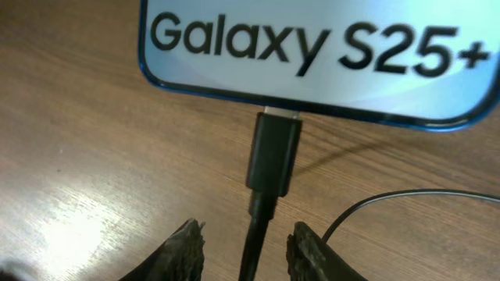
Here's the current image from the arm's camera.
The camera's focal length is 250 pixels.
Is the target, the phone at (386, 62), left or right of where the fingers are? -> Going by the photo, right.
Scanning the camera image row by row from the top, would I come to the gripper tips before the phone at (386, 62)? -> No.
